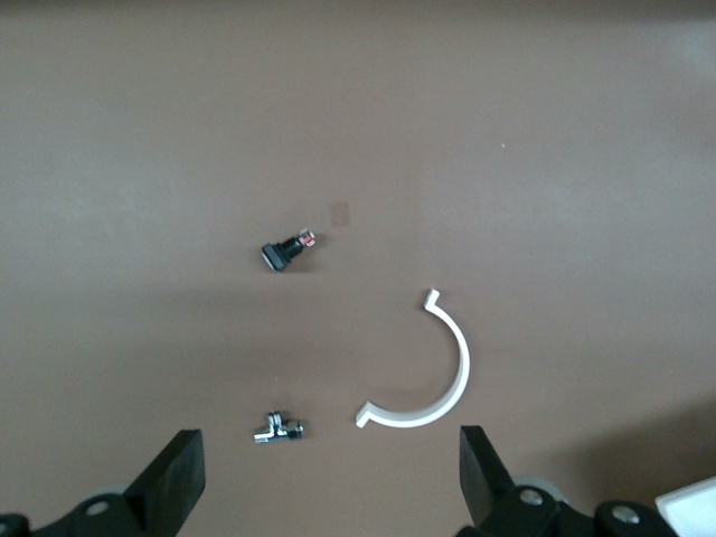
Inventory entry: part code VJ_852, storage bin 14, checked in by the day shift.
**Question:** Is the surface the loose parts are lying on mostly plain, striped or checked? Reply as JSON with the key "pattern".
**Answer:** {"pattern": "plain"}

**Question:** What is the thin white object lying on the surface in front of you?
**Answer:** A curved, C-shaped strip with bent ends

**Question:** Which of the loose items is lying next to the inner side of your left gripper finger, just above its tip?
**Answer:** The small shiny metal fitting

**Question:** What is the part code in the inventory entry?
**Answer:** VJ_852

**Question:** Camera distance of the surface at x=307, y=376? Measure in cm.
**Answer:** 55.4 cm

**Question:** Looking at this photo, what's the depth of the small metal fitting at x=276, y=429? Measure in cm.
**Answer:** 54.6 cm

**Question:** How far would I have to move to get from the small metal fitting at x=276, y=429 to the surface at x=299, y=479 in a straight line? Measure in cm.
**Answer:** 8.0 cm

